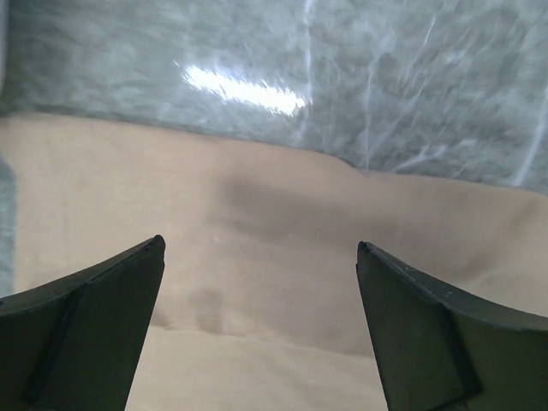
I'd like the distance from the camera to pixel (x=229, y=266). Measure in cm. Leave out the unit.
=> 21.7
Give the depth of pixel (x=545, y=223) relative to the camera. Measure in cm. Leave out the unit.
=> 18.4
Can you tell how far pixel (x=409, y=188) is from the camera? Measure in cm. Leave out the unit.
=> 19.0
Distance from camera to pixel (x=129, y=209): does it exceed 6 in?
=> yep
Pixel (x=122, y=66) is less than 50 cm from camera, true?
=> yep
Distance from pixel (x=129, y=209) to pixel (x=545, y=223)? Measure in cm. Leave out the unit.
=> 24.7
